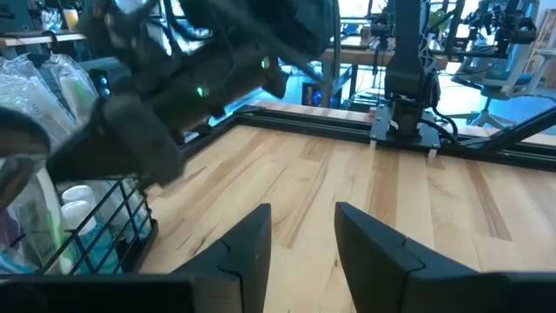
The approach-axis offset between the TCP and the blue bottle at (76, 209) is 0.10 m.
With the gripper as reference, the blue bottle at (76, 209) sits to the left.
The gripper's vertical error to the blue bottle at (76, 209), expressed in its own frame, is 0.06 m down.
